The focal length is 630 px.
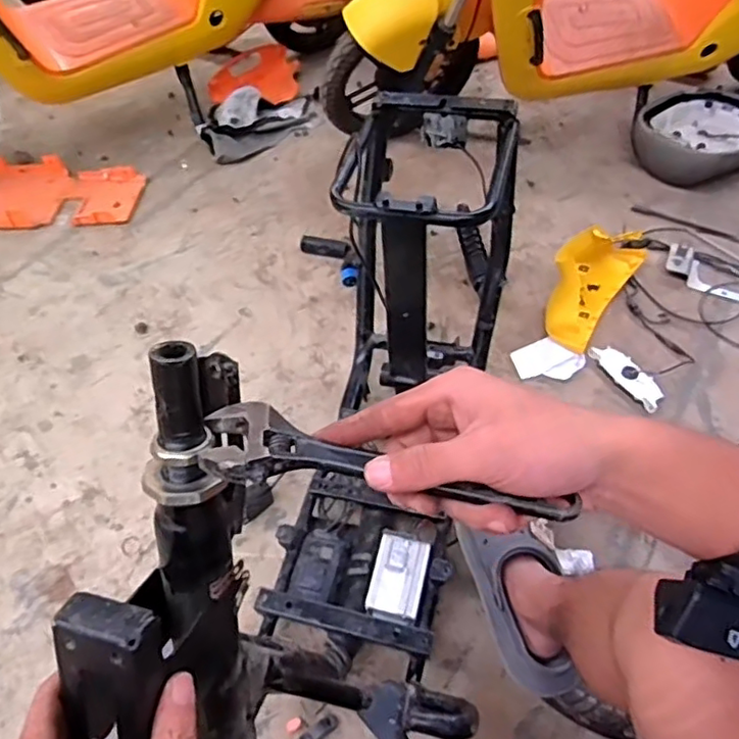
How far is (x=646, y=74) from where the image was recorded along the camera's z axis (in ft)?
4.844

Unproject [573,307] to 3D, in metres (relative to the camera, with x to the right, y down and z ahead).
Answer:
(0.366, -0.111, 1.130)

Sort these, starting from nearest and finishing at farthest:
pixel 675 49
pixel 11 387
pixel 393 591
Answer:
pixel 393 591, pixel 11 387, pixel 675 49

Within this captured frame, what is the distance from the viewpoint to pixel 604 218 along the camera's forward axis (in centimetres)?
140.7

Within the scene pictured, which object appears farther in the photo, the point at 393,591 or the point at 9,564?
the point at 9,564

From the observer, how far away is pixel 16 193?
1.493 metres

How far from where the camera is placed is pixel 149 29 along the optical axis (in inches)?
59.29

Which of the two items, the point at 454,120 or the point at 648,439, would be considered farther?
the point at 454,120

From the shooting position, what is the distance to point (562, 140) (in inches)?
64.87

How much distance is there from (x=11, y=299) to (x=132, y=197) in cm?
37.4

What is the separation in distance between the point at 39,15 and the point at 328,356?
1.133 m

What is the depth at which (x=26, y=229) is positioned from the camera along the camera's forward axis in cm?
142.8

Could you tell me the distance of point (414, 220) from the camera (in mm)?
773

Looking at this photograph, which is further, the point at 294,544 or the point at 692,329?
the point at 692,329

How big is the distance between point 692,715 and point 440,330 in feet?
2.938

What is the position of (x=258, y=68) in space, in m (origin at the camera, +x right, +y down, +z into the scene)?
(-0.320, -0.868, 1.819)

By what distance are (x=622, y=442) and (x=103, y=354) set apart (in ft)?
3.507

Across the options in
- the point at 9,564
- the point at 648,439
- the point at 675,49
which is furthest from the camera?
the point at 675,49

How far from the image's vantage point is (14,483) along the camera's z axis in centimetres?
100.8

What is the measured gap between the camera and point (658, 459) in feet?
0.959

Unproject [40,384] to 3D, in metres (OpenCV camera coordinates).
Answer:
(-0.591, 0.027, 1.130)

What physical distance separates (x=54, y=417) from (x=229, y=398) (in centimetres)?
85.8

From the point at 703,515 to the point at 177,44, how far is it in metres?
1.663
